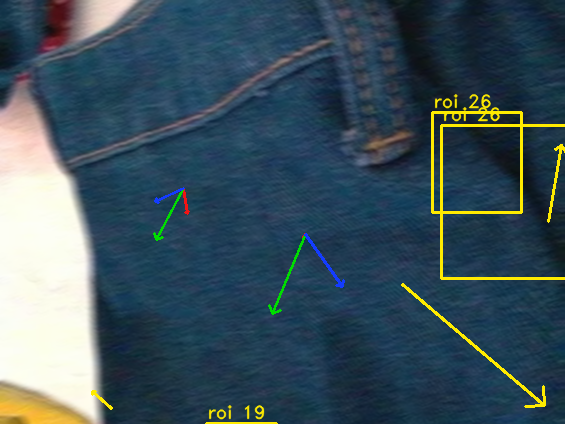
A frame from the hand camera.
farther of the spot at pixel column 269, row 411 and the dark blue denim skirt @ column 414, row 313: spot at pixel column 269, row 411
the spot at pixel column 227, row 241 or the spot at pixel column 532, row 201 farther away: spot at pixel column 227, row 241
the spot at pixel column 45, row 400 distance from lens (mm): 199
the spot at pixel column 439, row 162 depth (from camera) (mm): 126
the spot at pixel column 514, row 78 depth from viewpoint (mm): 123
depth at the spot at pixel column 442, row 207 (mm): 125
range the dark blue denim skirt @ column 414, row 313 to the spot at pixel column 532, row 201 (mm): 36
